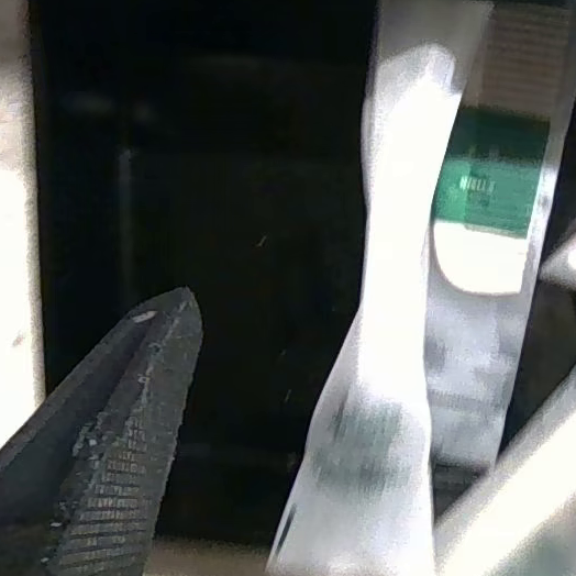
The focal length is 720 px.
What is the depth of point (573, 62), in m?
0.166
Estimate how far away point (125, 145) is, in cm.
18.1
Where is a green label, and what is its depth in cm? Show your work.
Location: (487, 185)
Opposite edges: (479, 228), (502, 112)
Apparent size = √((502 − 479)² + (228 − 112)²) = 118 px
Physical size ≈ 2.8 cm
Depth = focal length × physical size / apparent size = 720 × 2.8 / 118 = 17.1 cm
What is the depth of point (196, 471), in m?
0.198
